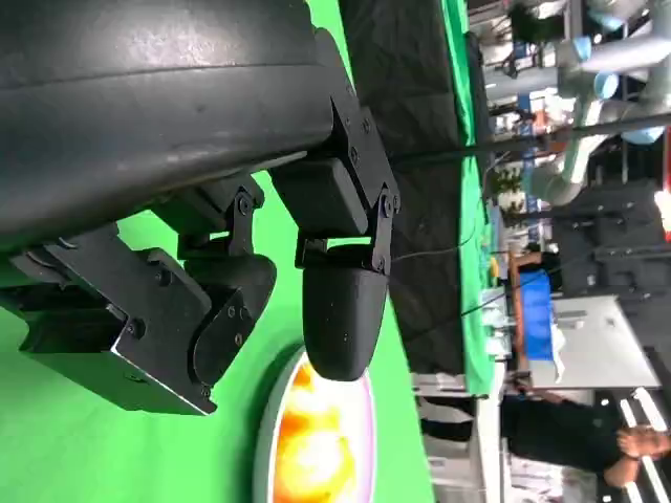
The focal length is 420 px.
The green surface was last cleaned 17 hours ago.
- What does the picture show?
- A black robotic hand is held over a bright green surface near a round white-rimmed item with an orange and yellow inside, with a cluttered, blurry room behind.
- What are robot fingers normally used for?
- They are used for gripping and handling objects.
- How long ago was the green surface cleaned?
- 17 hours ago
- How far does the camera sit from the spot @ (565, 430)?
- About 221.9 centimetres.
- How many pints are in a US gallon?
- 8 pints
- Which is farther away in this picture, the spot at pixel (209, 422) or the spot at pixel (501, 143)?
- The spot at pixel (501, 143).
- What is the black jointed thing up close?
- A robotic gripper hand
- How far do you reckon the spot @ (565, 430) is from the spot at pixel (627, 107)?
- About 166.5 centimetres.
